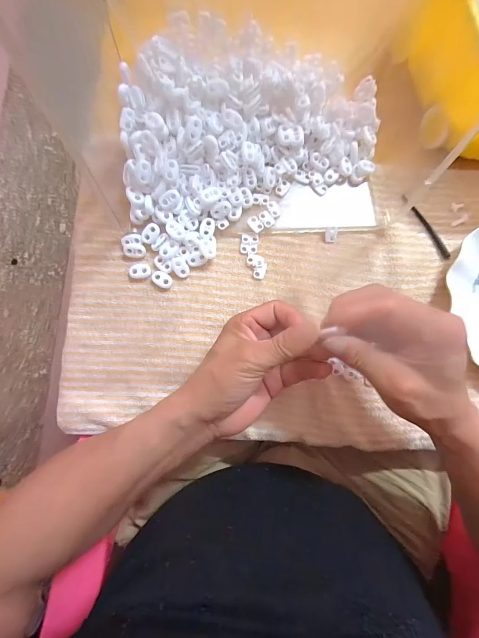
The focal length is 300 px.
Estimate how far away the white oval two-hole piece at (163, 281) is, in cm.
32.5
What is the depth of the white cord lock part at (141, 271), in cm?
32.6
